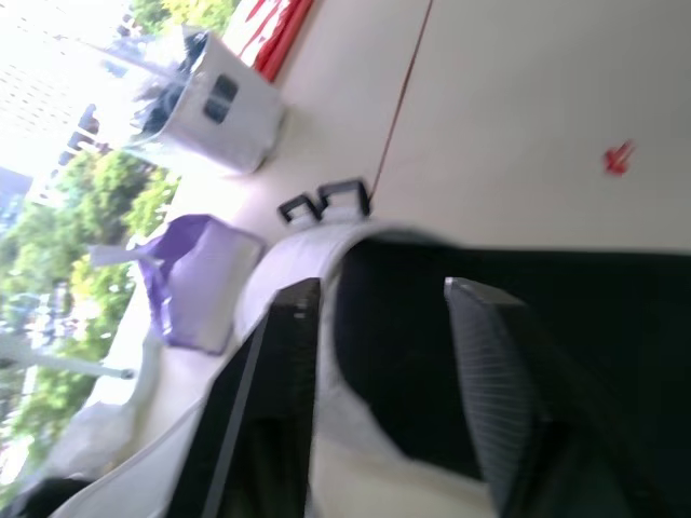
What is the distance between the camera and the surface at [153, 380]? (in inches) No need to be exact. Just the number. -> 16
Find the distance between the surface at [153, 380] and the surface at [261, 131]. (in inches) No need to be exact. Just the number. -> 10
Depth of the surface at [187, 136] from the viewer? (in inches) No need to be exact. Just the number. -> 14
Now determine: the surface at [356, 162] or the surface at [283, 312], which is farther from the camera? -> surface at [356, 162]
Let me know the depth of the surface at [261, 131]. (in inches) No need to be exact. Just the number. -> 16
Next, the distance between the surface at [356, 162] and the surface at [187, 136]. (in inches) No need to be exact. Just the number. -> 6
For the log: distance between the surface at [283, 312] and the surface at [252, 123]? (in inches) No need to be exact. Just the number. -> 14
Given the surface at [202, 339] and the surface at [252, 123], return the one closer to the camera. -> surface at [202, 339]
